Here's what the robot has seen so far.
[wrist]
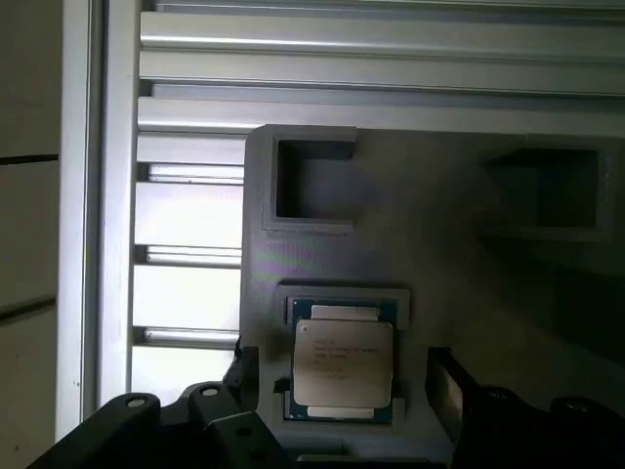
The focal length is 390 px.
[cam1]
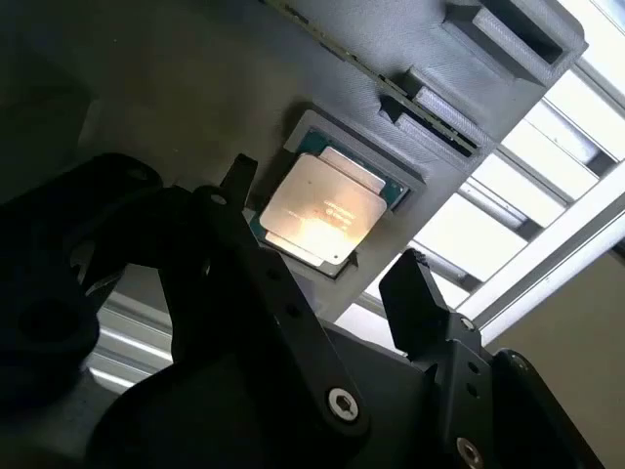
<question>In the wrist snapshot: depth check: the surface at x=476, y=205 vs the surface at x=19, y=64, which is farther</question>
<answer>surface at x=19, y=64</answer>
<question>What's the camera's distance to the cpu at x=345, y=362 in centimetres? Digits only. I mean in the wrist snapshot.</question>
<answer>16.4</answer>
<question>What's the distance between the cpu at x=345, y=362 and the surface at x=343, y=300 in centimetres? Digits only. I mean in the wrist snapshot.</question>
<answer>2.6</answer>
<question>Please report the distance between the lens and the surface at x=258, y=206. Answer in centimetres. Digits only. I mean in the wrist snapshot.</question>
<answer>17.6</answer>
